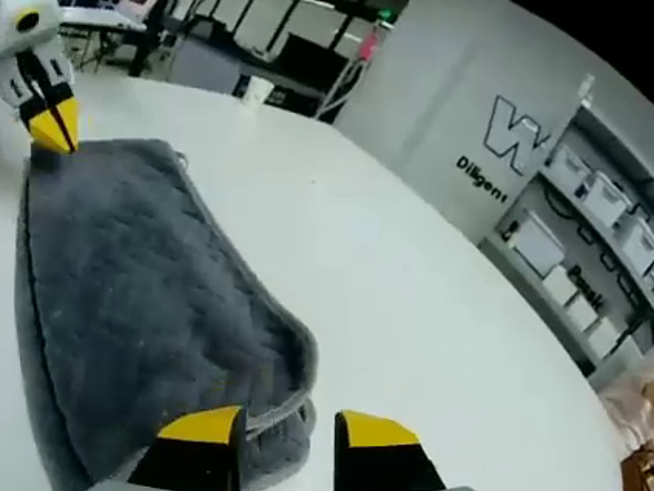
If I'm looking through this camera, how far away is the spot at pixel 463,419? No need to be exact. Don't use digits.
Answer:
twelve inches
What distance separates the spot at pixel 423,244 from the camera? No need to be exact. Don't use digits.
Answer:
twenty-seven inches
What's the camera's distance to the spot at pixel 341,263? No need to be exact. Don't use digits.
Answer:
sixteen inches
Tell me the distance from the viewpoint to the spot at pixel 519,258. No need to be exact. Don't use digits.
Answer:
seventy-five inches
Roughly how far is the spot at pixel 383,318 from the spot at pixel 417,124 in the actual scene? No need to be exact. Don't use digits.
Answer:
one hundred one inches
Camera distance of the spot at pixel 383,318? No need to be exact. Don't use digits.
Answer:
fourteen inches
